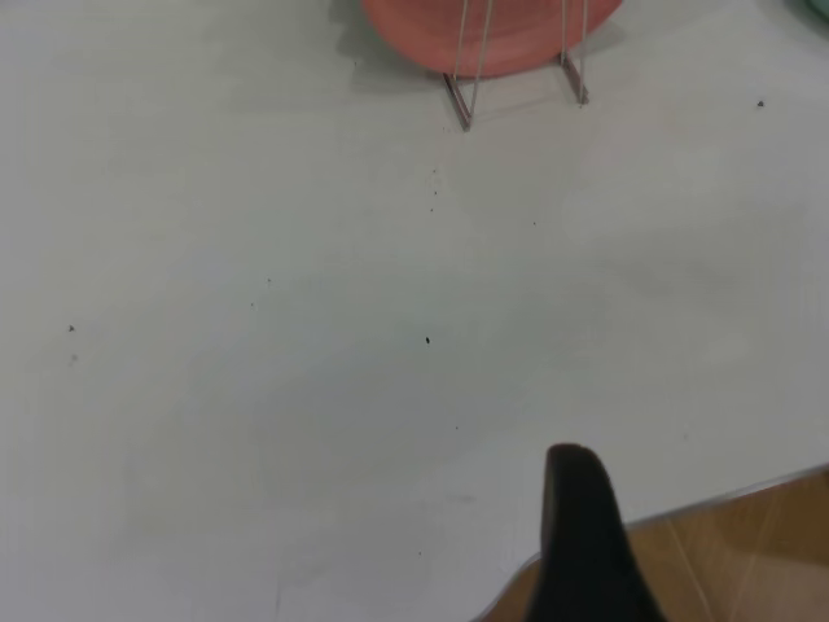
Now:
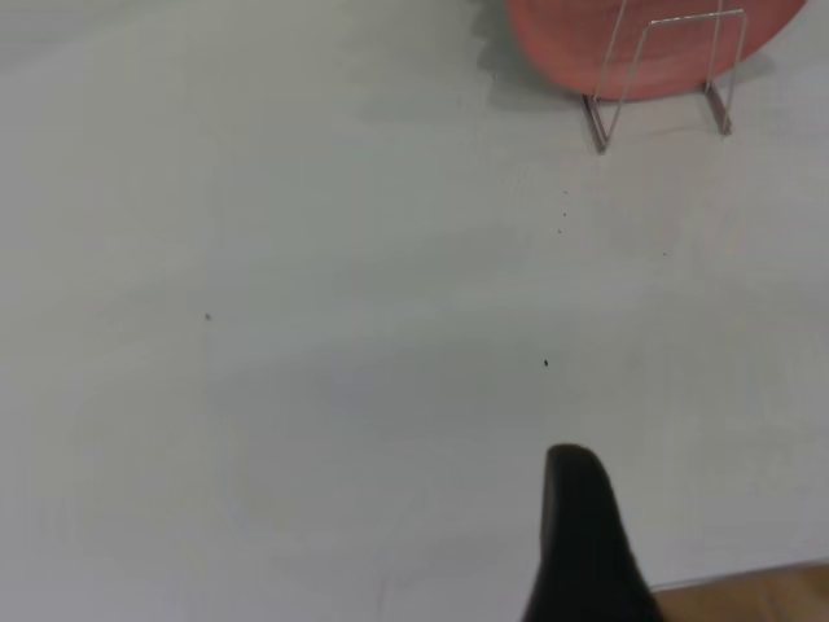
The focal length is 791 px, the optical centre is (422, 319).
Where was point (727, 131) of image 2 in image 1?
[584, 100]
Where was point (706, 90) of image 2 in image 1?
[562, 61]
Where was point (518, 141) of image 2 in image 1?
[385, 125]
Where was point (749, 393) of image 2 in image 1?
[623, 348]
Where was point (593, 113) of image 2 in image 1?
[455, 92]
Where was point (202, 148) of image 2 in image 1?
[55, 154]
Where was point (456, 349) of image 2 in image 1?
[338, 335]
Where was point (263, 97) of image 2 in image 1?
[117, 97]
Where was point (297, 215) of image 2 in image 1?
[162, 215]
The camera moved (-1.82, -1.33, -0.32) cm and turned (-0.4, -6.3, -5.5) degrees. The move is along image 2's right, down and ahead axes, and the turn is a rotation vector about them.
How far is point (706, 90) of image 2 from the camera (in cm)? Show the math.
Same point in image 1: (562, 61)
Lens distortion: small
Without the rotation = (562, 61) rotated by (0.4, 6.3, 5.5) degrees = (680, 67)
Disparity in x = 680 - 706 = -26 px
Pixels from centre = 680 - 422 = 258 px
Depth = (focal length × move right - pixels from centre × move ahead) / disparity = (791 × (-1.82) - 258 × (-0.32)) / (-26) = (-1439.62 - (-82.56)) / (-26) = -1357.06 / (-26) = 52.2 cm
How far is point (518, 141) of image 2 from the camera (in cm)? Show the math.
Same point in image 1: (385, 125)
Lens distortion: small
Without the rotation = (385, 125) rotated by (0.4, 6.3, 5.5) degrees = (491, 120)
Disparity in x = 491 - 518 = -27 px
Pixels from centre = 491 - 422 = 69 px
Depth = (focal length × move right - pixels from centre × move ahead) / disparity = (791 × (-1.82) - 69 × (-0.32)) / (-27) = (-1439.62 - (-22.08)) / (-27) = -1417.54 / (-27) = 52.5 cm
